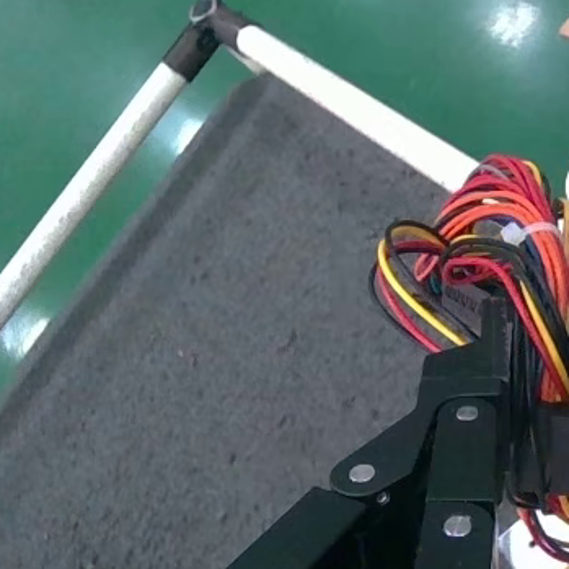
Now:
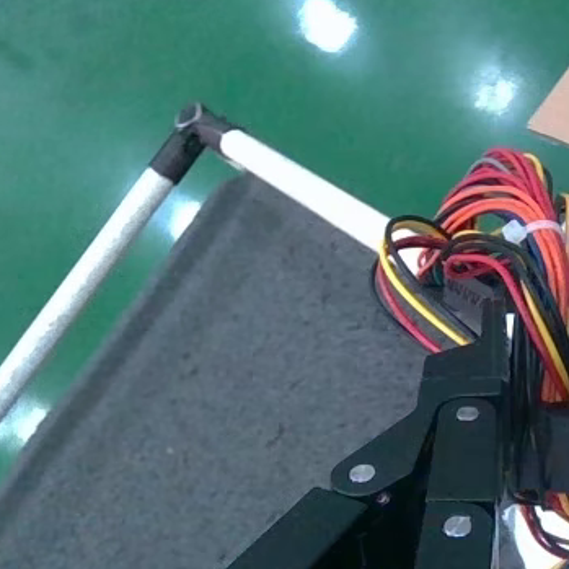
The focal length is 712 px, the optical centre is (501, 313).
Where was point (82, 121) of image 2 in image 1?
[87, 26]
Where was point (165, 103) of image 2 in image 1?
[173, 10]
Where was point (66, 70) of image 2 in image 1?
out of view
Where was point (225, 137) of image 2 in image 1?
[242, 33]
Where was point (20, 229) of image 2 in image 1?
[24, 136]
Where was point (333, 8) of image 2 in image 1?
out of view
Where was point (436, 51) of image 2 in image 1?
out of view
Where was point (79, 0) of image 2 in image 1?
out of view
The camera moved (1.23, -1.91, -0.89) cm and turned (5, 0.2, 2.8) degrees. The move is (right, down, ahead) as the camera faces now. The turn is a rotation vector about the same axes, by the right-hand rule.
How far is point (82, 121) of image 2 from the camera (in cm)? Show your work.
In image 1: (87, 26)
Lens distortion: small
With the camera's turn undone = (87, 26) rotated by (-5, -0.2, -2.8) degrees = (84, 115)
Disparity in y = 115 - 121 = -6 px, too small to triangulate
Estimated depth ≈ 219.0 cm
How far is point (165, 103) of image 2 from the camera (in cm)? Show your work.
In image 1: (173, 10)
Lens distortion: small
With the camera's turn undone = (173, 10) rotated by (-5, -0.2, -2.8) degrees = (168, 96)
Disparity in y = 96 - 103 = -7 px, too small to triangulate
Estimated depth ≈ 209.1 cm
